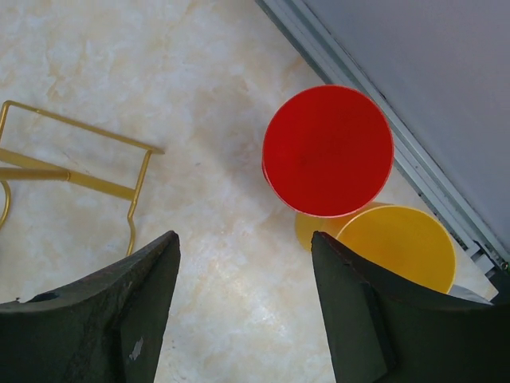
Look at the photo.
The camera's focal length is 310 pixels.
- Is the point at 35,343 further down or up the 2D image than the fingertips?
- down
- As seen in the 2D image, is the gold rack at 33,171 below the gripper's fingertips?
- no
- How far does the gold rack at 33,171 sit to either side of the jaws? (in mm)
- left: 182 mm
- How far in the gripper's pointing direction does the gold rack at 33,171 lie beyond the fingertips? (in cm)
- around 10.2 cm
